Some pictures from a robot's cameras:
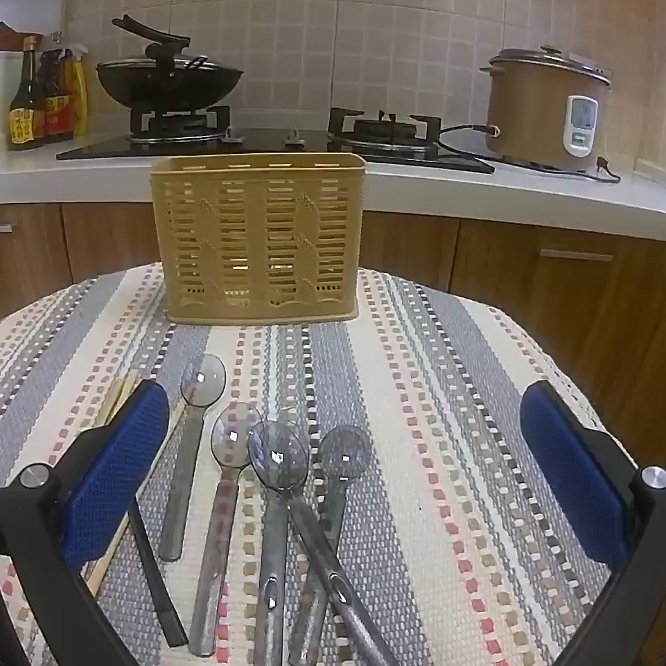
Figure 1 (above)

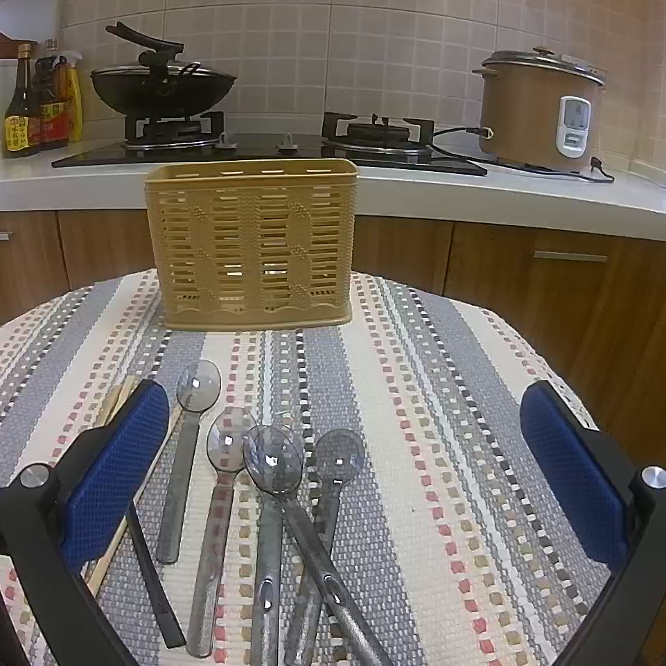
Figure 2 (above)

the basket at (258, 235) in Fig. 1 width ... 17.8 centimetres
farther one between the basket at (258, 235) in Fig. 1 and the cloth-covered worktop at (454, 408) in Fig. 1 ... the basket
